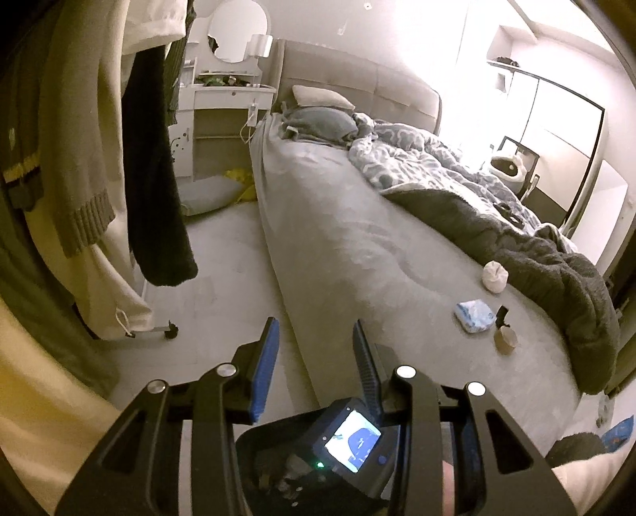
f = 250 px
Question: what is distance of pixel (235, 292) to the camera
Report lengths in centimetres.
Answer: 85.4 centimetres.

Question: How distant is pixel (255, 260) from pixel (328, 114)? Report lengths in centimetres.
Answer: 83.7 centimetres or so.

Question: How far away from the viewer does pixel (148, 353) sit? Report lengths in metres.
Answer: The depth is 0.586 metres.

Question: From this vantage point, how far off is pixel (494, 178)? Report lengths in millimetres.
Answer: About 1125 millimetres.

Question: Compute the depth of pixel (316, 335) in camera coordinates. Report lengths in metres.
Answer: It's roughly 0.523 metres from the lens.

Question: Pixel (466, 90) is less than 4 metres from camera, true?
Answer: yep

